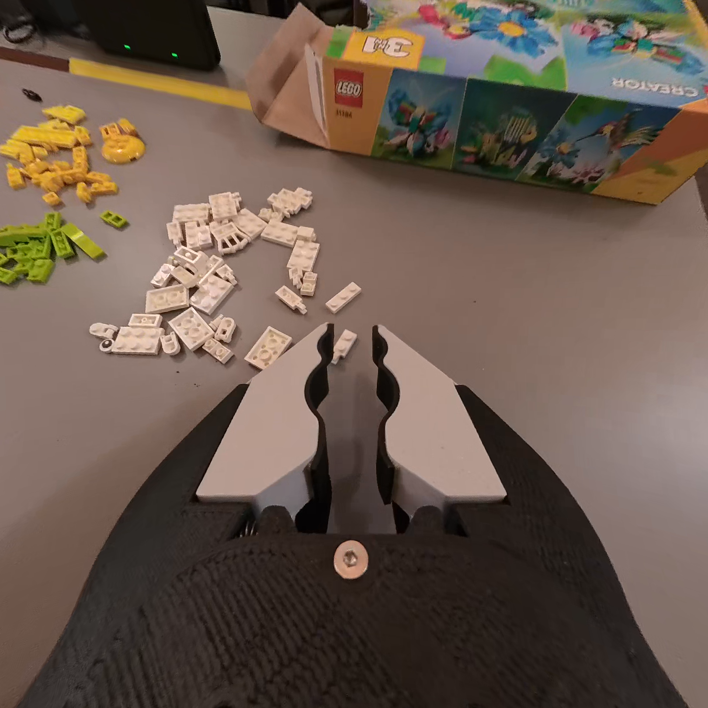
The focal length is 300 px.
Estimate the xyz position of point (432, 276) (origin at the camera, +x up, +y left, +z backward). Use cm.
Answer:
(5.1, -5.2, -19.6)

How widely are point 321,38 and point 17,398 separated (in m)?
0.403

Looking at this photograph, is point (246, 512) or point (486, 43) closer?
point (246, 512)

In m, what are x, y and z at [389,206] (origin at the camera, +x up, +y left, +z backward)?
(0.110, -0.026, -0.222)

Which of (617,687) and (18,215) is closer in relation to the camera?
(617,687)

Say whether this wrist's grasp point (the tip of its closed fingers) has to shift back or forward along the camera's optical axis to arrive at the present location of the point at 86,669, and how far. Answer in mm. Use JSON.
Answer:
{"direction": "back", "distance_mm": 113}

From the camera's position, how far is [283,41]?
26.7cm

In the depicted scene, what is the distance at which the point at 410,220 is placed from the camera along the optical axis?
0.710ft

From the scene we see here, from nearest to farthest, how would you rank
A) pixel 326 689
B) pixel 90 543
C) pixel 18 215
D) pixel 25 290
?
1. pixel 326 689
2. pixel 90 543
3. pixel 25 290
4. pixel 18 215

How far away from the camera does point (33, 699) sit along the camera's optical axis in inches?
1.57

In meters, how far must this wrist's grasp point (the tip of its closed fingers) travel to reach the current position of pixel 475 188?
0.169

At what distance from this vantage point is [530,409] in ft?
0.527

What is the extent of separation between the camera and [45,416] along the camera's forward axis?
0.154 m

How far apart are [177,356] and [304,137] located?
0.667 ft

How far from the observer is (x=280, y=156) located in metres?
0.243

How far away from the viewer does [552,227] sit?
0.216 meters

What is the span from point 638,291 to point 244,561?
261mm

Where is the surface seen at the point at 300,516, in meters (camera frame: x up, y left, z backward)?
(-0.075, 0.025, -0.138)

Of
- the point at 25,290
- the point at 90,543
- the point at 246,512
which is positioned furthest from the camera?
the point at 25,290

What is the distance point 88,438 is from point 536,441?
0.229m

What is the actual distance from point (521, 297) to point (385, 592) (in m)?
0.191

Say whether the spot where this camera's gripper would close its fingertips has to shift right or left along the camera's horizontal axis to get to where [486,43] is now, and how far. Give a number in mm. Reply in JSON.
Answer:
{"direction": "right", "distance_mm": 89}

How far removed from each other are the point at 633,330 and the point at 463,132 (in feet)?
0.571

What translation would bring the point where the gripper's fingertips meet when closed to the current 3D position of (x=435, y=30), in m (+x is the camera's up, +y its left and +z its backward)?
(0.209, -0.056, -0.051)

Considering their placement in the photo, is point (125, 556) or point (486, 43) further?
point (486, 43)

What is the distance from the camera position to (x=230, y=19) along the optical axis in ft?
1.117

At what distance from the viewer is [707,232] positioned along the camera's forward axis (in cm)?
21.7
